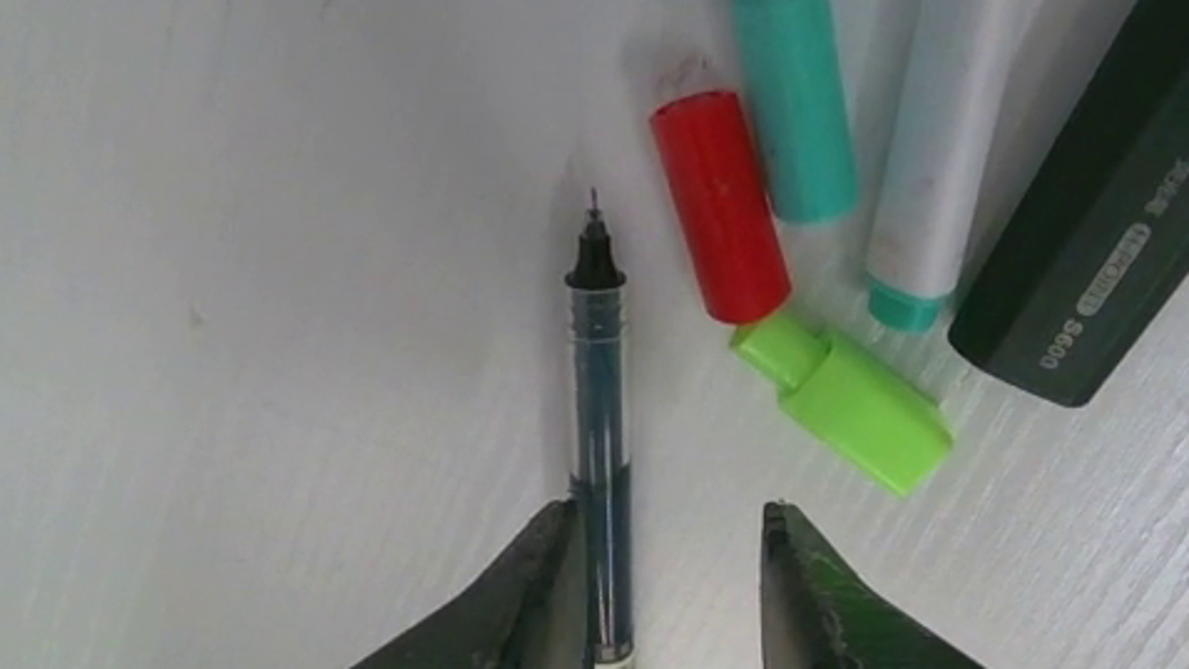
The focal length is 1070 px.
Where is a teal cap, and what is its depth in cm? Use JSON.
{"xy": [782, 11], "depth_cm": 13.4}
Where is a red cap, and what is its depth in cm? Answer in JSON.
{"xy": [702, 130], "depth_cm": 14.0}
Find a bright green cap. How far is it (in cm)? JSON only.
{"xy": [849, 401], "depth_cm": 15.5}
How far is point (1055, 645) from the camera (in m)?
0.186
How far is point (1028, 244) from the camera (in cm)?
14.5
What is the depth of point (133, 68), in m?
0.145
